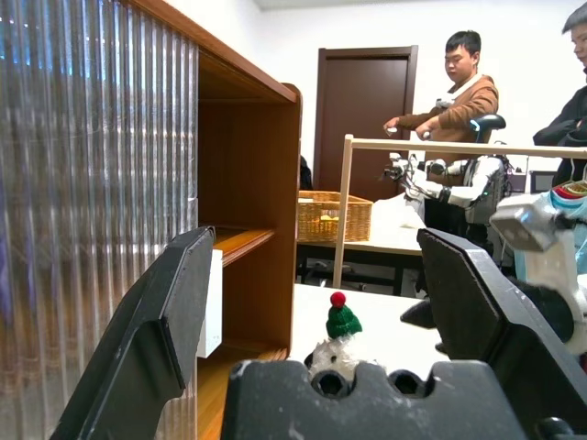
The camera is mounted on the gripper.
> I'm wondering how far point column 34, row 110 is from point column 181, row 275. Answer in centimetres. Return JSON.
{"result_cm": 13.4}
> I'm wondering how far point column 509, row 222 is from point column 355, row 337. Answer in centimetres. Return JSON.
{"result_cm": 17.6}
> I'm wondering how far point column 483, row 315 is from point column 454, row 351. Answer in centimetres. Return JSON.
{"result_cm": 1.6}
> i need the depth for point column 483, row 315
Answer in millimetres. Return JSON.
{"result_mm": 75}
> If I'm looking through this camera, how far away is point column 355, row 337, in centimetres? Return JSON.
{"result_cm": 34.9}
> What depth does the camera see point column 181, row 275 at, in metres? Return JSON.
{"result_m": 0.079}
